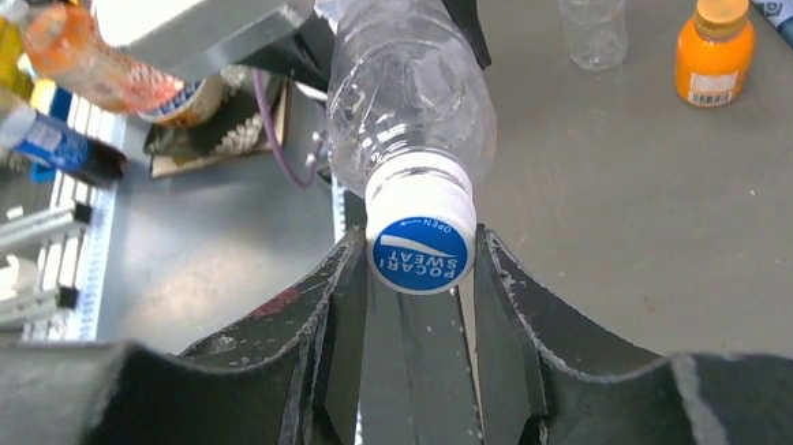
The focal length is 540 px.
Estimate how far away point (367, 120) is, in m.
0.169
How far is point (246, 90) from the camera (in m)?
0.706
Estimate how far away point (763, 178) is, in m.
0.480
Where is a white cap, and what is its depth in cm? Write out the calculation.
Location: (419, 190)
Edges: (418, 152), (423, 293)
Size in pixels = √((423 − 418)² + (293 − 152)²) = 141 px
True size ≈ 3.9 cm
Distance = focal length × true size / size in pixels = 540 × 3.9 / 141 = 14.9 cm
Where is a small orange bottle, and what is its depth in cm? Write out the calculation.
Location: (717, 40)
Edges: (680, 37), (752, 55)
Size in pixels = √((752 − 680)² + (55 − 37)²) = 74 px
True size ≈ 6.1 cm
Distance = focal length × true size / size in pixels = 540 × 6.1 / 74 = 44.5 cm
